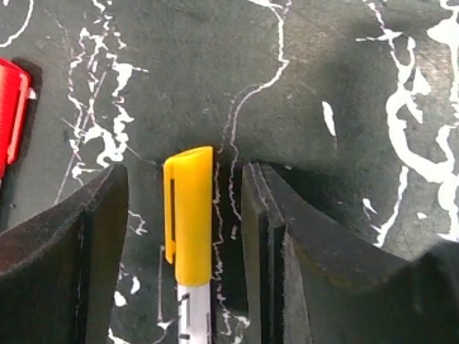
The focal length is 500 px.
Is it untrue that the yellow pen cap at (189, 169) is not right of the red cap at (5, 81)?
yes

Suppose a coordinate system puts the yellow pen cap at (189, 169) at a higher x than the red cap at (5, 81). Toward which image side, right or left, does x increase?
right

